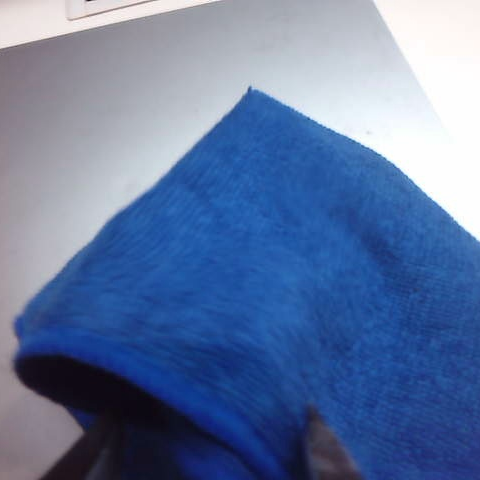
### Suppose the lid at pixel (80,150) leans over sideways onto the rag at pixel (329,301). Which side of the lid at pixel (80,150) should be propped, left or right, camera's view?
right

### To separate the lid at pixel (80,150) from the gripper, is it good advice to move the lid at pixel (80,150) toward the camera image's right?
no

